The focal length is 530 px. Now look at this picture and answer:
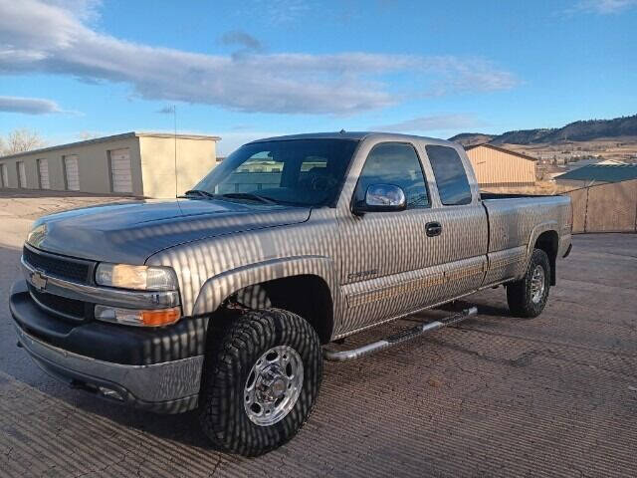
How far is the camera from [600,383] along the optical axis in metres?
4.18

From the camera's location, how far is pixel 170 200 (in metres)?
4.04

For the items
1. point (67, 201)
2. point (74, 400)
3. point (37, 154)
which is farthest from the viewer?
point (37, 154)

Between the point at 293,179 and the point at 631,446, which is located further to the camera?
the point at 293,179

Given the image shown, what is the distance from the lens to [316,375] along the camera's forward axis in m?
3.36

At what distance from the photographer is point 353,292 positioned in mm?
3621

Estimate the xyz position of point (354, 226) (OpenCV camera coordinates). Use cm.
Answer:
(25, -9, 365)

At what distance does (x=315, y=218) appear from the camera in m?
3.43

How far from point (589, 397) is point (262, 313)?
2.59 metres

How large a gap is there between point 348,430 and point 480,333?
8.57 feet

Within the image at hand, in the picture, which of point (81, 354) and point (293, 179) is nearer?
point (81, 354)

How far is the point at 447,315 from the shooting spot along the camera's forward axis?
19.6ft

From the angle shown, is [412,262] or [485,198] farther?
[485,198]

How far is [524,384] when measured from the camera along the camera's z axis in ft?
13.6

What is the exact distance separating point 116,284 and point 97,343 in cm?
30

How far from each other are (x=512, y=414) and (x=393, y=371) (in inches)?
41.1

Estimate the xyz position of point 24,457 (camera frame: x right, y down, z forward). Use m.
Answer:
(-1.68, 1.24, 3.03)

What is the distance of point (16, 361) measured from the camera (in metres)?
4.48

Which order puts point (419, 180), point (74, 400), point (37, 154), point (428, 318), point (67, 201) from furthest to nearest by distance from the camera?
1. point (37, 154)
2. point (67, 201)
3. point (428, 318)
4. point (419, 180)
5. point (74, 400)

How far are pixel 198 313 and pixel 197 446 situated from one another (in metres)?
0.98

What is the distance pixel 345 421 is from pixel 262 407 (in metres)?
0.68

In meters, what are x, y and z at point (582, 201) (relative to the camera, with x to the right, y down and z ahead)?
(10.10, -1.43, 20.31)

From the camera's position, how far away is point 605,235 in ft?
58.0
